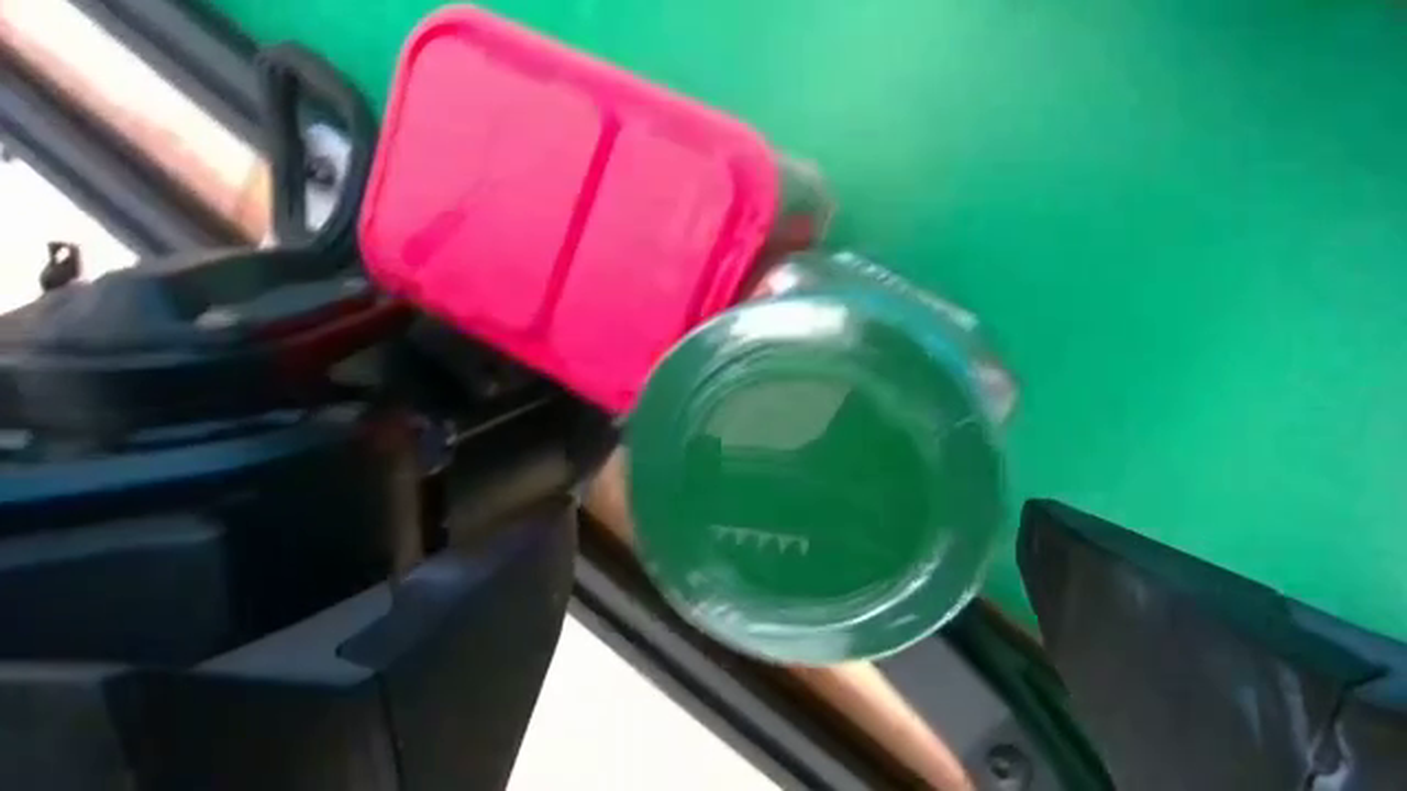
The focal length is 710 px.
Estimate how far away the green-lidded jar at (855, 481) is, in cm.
9.3
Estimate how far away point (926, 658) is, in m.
0.159
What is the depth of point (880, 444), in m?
0.093
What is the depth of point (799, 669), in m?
0.198
